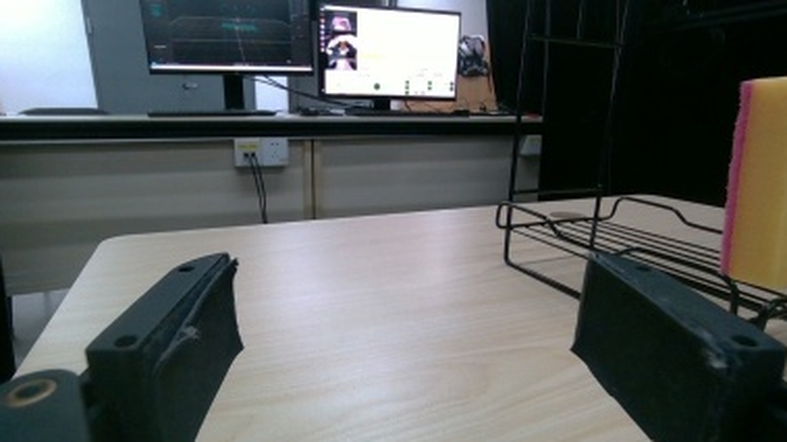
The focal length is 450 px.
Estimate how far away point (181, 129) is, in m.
1.22
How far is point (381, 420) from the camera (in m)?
0.20
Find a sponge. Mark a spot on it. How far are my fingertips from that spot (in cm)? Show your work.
Where the fingertips would meet: pixel (400, 279), depth ≈ 11.4 cm
Sponge: pixel (767, 187), depth ≈ 24.8 cm
Ahead = object depth - fingertip depth = 24.8 - 11.4 = 13.4 cm
Right of the fingertips ≈ 21.5 cm
Down from the fingertips ≈ -4.2 cm
Distance = √(ahead² + right² + down²) = √(13.4² + 21.5² + (-4.2)²) = 25.7 cm
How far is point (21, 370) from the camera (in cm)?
23.9
